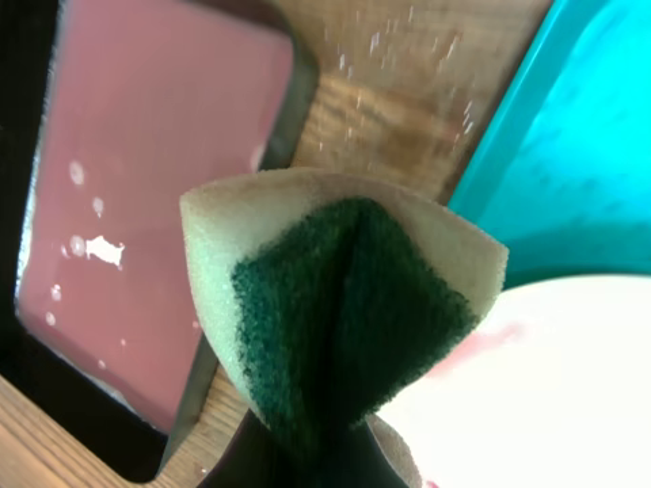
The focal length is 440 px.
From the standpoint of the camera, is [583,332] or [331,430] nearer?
[331,430]

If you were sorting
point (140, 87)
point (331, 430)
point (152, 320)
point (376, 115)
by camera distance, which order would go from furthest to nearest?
point (152, 320), point (140, 87), point (376, 115), point (331, 430)

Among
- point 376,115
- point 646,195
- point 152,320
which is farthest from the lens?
point 152,320

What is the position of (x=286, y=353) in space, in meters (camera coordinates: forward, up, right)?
(0.067, -0.017, -0.006)

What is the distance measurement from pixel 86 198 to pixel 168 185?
7.0 centimetres

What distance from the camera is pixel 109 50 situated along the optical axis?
0.826ft

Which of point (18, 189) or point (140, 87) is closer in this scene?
point (140, 87)

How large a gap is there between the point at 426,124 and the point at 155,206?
0.161m

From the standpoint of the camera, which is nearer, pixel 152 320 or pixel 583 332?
pixel 583 332

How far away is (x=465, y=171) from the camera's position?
0.196 metres

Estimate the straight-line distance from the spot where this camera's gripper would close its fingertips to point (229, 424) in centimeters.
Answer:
20.1

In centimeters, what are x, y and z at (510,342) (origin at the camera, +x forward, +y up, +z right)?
(19.6, -4.3, 8.1)

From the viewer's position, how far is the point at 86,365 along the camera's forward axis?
304mm

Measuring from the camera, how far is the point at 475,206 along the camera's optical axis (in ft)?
0.622

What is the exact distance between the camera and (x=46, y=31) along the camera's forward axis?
255 mm

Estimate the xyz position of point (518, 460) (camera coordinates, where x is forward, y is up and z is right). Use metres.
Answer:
(0.205, -0.099, 0.088)

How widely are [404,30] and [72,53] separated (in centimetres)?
20.3

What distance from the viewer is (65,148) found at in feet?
0.906

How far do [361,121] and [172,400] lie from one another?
0.684 feet

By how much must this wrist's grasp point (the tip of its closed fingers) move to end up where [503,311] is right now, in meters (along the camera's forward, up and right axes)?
(0.094, 0.006, 0.081)

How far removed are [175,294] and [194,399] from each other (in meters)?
0.063

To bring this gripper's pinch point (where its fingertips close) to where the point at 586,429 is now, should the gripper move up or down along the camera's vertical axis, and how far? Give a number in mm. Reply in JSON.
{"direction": "down", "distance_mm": 45}

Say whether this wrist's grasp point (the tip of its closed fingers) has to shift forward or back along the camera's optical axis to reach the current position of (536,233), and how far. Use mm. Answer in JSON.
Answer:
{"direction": "forward", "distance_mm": 92}

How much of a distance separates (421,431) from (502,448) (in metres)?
0.037

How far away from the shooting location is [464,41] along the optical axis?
0.187 metres

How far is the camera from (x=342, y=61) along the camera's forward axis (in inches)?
8.16

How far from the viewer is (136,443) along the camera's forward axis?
0.896ft
